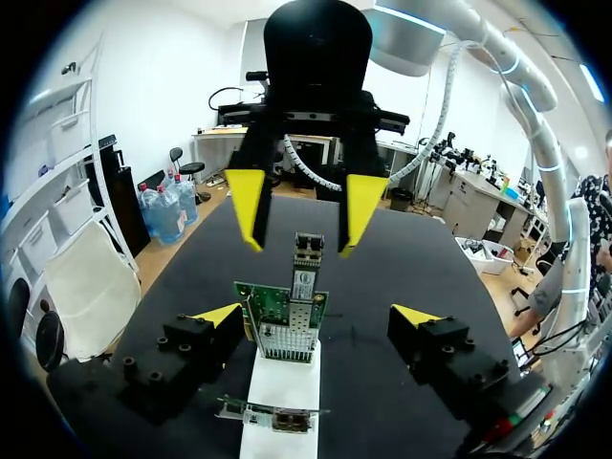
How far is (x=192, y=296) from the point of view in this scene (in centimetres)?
26.8

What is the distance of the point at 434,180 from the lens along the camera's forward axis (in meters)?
2.15

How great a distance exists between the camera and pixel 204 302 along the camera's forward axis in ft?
0.87

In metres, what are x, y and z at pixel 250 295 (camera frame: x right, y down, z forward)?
(-0.046, 0.043, 0.132)

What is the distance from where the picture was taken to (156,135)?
146.2 cm

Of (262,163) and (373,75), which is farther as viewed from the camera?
(373,75)

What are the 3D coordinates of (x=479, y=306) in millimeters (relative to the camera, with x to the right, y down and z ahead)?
(339, 150, 292)

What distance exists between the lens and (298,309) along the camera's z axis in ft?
0.45

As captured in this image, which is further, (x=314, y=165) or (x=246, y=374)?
(x=314, y=165)

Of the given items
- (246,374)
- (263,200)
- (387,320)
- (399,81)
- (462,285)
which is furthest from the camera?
(399,81)

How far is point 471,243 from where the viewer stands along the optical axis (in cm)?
152.0

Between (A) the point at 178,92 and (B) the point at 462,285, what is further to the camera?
(A) the point at 178,92

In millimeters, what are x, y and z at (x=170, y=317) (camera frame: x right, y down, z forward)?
(-218, 127, 226)

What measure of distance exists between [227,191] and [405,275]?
246.3cm

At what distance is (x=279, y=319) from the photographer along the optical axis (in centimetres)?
14.8

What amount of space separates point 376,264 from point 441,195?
218.6 centimetres

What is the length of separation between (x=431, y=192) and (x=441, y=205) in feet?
0.96

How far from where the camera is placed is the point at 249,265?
0.34 m

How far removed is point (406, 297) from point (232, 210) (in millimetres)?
449

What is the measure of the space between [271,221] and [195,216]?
1.64m

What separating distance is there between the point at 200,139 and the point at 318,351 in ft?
9.03

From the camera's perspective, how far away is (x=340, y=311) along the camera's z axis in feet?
0.94

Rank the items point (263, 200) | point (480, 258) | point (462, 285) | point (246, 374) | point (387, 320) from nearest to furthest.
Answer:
point (263, 200) < point (246, 374) < point (387, 320) < point (462, 285) < point (480, 258)
